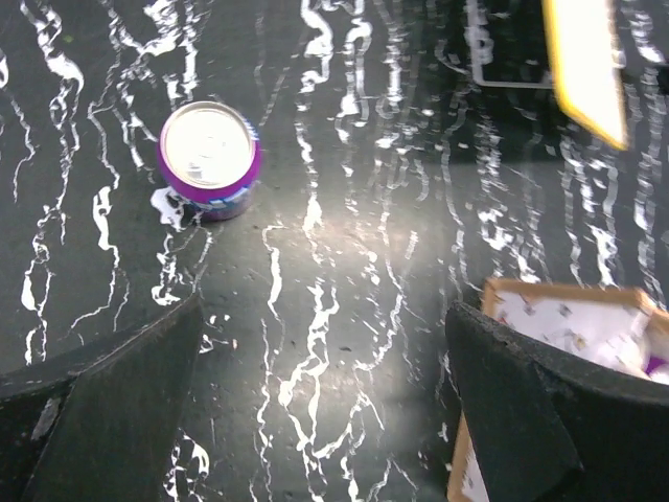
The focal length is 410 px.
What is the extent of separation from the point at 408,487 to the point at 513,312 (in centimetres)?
19.2

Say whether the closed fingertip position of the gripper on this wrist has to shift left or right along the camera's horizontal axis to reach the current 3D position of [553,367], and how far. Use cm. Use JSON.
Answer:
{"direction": "right", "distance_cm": 4.8}

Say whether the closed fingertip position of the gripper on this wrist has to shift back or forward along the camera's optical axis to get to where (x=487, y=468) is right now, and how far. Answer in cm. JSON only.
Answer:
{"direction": "back", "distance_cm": 4.1}

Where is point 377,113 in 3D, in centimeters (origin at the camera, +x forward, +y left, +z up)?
(39.1, -4.9, 13.4)

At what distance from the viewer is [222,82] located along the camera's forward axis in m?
0.361

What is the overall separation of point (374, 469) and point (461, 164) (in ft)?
0.993

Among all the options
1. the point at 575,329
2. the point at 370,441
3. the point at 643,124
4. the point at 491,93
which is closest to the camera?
the point at 575,329

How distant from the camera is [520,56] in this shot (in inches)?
16.75

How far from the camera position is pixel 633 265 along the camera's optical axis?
1.461ft

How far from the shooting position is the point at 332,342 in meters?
0.373

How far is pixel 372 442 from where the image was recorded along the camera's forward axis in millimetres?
377

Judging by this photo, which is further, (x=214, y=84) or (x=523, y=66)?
(x=523, y=66)

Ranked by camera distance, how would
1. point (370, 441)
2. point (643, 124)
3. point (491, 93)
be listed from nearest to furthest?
point (370, 441) < point (491, 93) < point (643, 124)

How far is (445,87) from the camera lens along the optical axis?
40.7 centimetres

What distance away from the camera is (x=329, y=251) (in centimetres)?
37.6

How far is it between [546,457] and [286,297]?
29.8 centimetres

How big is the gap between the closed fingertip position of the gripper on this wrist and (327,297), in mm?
225

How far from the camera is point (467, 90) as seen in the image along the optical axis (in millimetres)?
411

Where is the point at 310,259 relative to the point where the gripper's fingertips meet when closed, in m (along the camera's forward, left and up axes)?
(0.223, 0.013, 0.013)

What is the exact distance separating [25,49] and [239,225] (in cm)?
22.2

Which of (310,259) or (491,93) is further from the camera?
(491,93)

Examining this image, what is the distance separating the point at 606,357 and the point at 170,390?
265 mm

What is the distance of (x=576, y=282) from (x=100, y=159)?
1.553 feet

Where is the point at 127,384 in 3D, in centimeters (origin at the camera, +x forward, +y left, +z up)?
(9.3, 4.6, -3.0)

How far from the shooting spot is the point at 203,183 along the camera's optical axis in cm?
24.4

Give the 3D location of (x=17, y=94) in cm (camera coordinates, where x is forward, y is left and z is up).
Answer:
(32.7, 25.0, 12.9)

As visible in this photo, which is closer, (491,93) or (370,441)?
(370,441)
